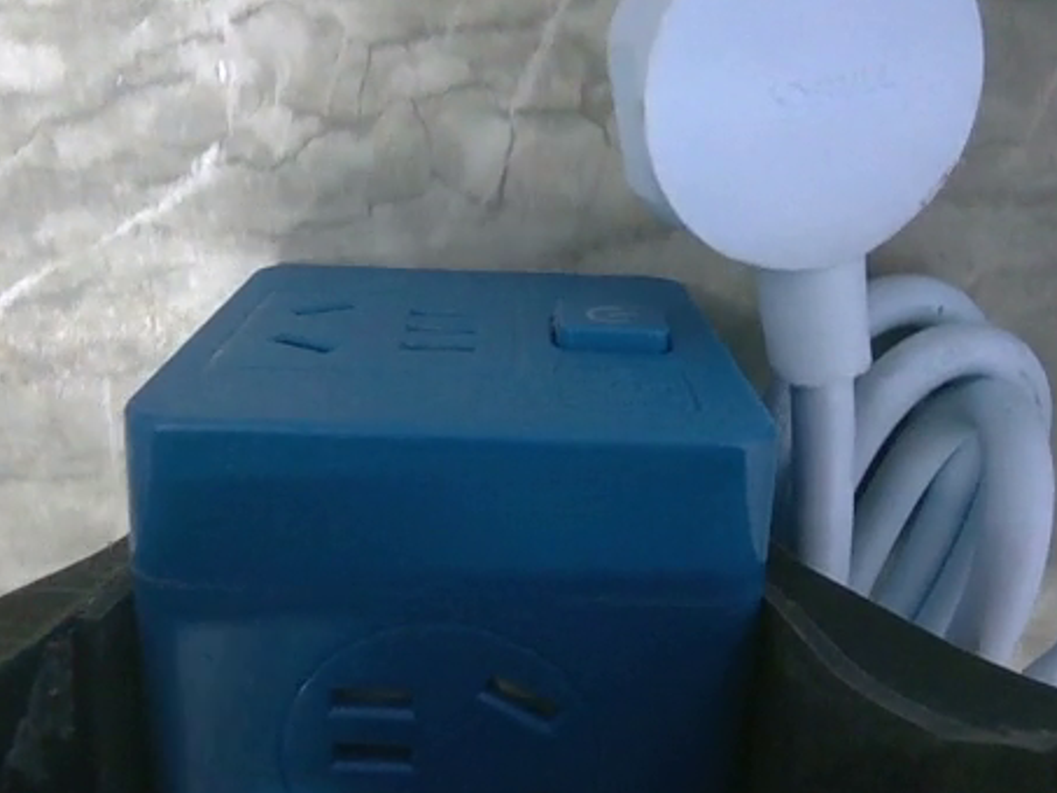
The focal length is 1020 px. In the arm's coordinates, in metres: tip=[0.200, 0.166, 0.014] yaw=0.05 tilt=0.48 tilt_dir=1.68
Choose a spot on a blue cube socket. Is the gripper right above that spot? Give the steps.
Blue cube socket: pixel (456, 451)
Spot straight below the gripper: (460, 502)
Error right in the image: about 0.005 m
Error up in the image: about 0.035 m
Image right, in the arm's axes = (cos(yaw), sin(yaw)) = (cos(0.05), sin(0.05)) = (0.999, 0.050)
Image up, in the arm's axes = (-sin(yaw), cos(yaw)) = (-0.050, 0.999)
Move = error right * image right + error up * image up = 0.005 * (0.999, 0.050) + 0.035 * (-0.050, 0.999) = (0.003, 0.035) m
Goal = tip + move = (0.200, 0.166) + (0.003, 0.035) = (0.203, 0.201) m
Distance to move = sqrt(0.003^2 + 0.035^2) = 0.035 m
Lined up (within 0.02 m)? 0.035 >= 0.02, so no
